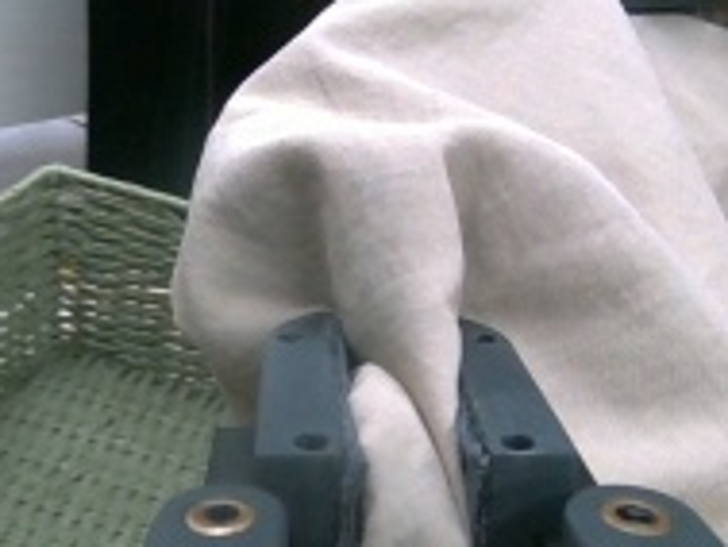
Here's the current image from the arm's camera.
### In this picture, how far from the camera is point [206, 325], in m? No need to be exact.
0.13 metres

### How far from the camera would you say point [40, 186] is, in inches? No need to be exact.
17 inches

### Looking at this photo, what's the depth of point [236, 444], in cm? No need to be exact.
9 centimetres

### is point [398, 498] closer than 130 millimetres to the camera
Yes

